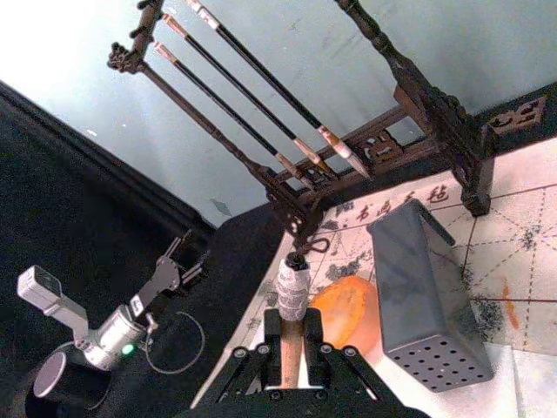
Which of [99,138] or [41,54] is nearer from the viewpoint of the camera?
[41,54]

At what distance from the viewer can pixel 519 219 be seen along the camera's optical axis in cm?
26.4

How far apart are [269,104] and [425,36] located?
249 millimetres

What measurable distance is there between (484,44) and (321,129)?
182mm

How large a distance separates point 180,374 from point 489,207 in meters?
0.512

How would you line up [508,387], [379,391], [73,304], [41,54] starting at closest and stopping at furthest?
[379,391], [508,387], [73,304], [41,54]

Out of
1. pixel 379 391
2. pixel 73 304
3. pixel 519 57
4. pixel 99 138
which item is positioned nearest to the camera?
pixel 379 391

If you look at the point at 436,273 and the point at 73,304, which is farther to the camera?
the point at 73,304

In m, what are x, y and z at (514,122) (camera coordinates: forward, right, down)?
(0.332, 0.233, -0.085)

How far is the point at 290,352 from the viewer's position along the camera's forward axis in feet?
0.520

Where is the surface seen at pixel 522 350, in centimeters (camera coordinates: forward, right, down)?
(20.5, 14.9, 8.5)

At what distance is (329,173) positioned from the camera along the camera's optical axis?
16.17 inches

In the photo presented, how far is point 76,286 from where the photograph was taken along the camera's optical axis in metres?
0.923

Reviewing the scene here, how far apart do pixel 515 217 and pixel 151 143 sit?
78.0 centimetres

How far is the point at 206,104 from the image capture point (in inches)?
23.94

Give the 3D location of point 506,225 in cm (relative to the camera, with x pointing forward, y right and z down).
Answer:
(26.8, 18.2, 1.3)

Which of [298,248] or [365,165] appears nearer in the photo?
[365,165]

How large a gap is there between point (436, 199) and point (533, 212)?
9.9cm

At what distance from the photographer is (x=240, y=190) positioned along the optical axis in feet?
2.733

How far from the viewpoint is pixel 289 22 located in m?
0.418

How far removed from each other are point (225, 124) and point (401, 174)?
0.341 m

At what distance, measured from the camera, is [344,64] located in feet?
1.411

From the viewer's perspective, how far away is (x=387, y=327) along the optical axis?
0.666 feet
